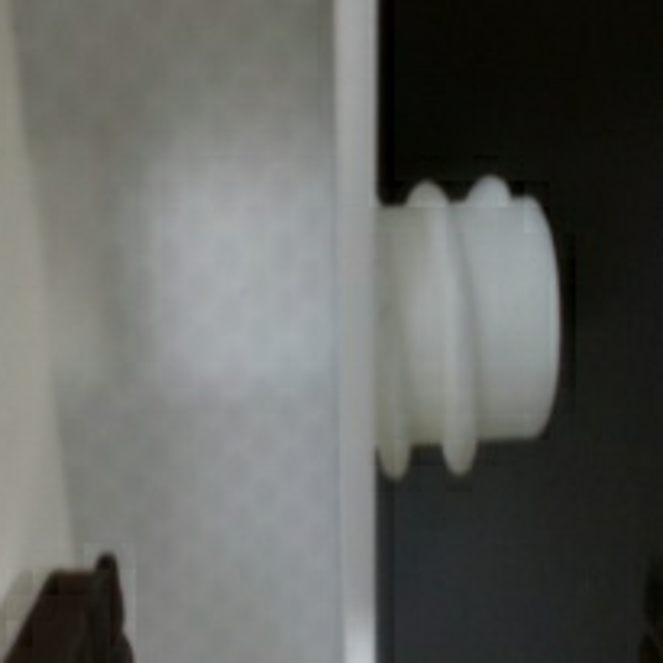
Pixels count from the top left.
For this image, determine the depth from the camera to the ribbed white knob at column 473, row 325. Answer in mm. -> Around 70mm
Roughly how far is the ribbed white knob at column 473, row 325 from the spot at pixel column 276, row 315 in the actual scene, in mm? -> Around 48mm
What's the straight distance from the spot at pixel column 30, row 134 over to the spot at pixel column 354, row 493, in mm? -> Around 76mm
